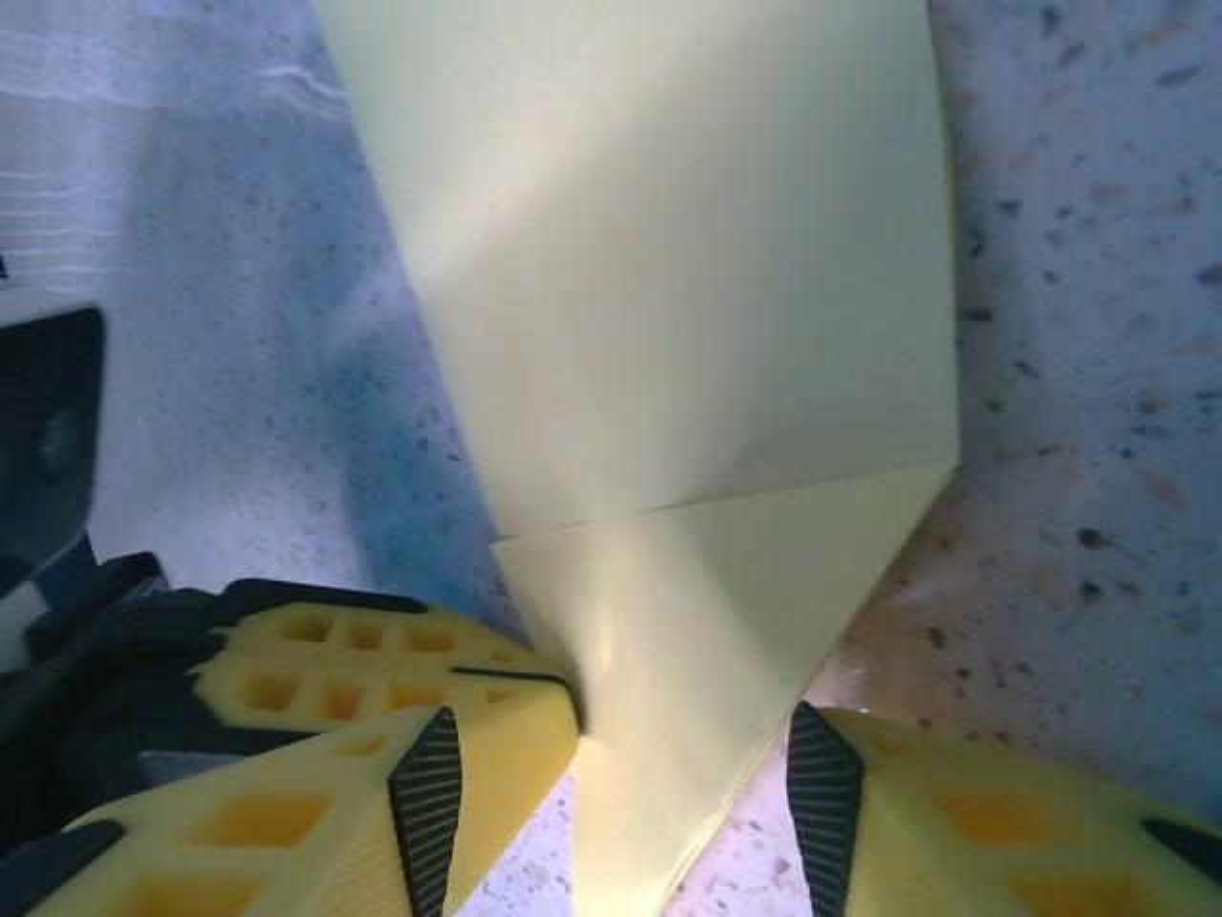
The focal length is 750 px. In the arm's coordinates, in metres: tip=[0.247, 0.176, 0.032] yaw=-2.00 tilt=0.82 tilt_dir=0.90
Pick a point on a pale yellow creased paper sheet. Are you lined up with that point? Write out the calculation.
Pale yellow creased paper sheet: pixel (669, 209)
Where the gripper would land, going straight down: (746, 669)
Offset right in the picture ≈ -0.014 m
Offset up in the picture ≈ 0.065 m
Picture right, in the arm's axes = (cos(yaw), sin(yaw)) = (cos(-2.00), sin(-2.00)) = (-0.416, -0.909)
Picture up, in the arm's axes = (-sin(yaw), cos(yaw)) = (0.909, -0.416)
Move = offset right · picture right + offset up · picture up = -0.014 · (-0.416, -0.909) + 0.065 · (0.909, -0.416) = (0.065, -0.014) m
New position = tip + move = (0.247, 0.176) + (0.065, -0.014) = (0.312, 0.162) m
Distance to move = √(0.065² + (-0.014)²) = 0.066 m
Lined up (within 0.02 m)? 0.066 ≥ 0.02, so no
